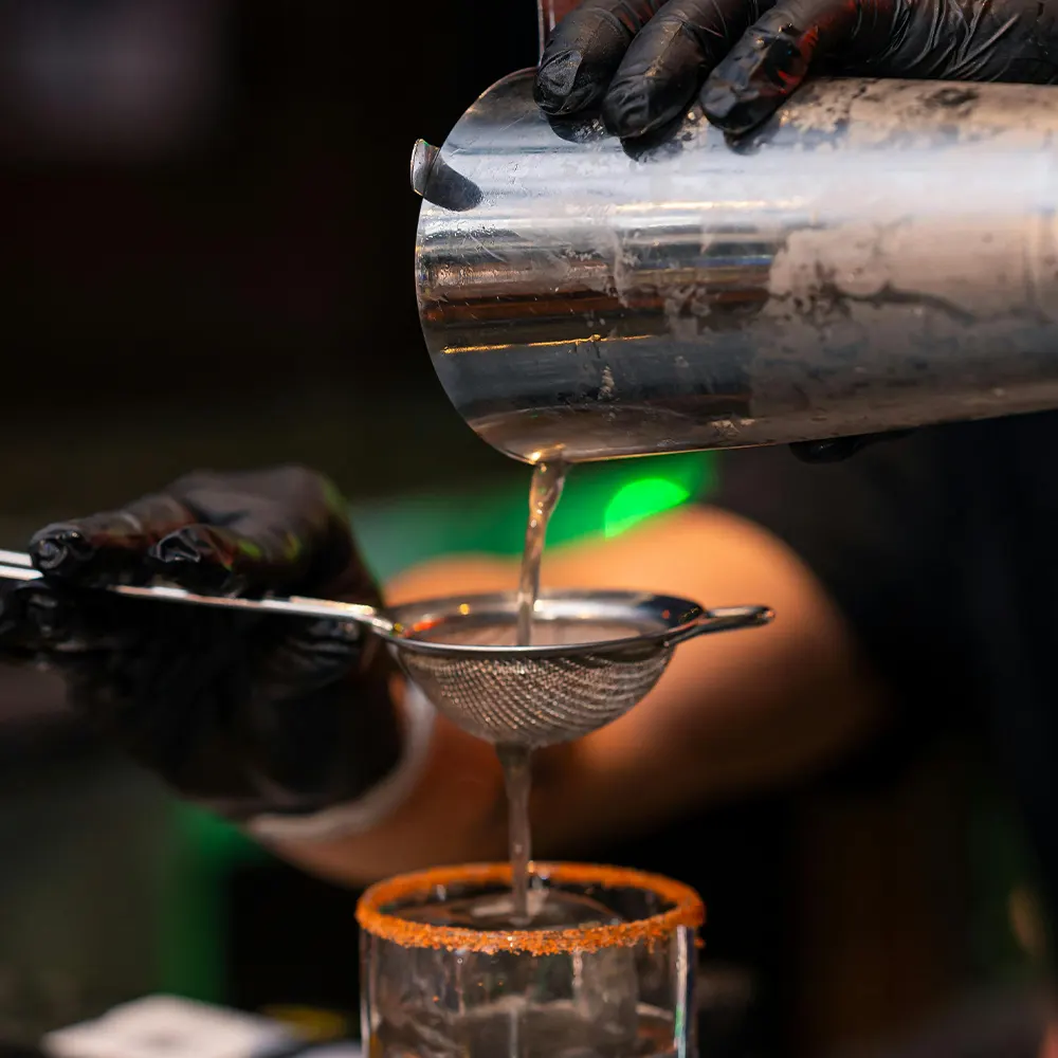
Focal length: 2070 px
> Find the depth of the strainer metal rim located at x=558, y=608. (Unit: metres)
0.530 metres
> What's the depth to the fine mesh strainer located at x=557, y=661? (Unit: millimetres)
480 millimetres
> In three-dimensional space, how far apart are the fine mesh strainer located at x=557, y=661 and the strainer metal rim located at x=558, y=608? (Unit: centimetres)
5.1 centimetres
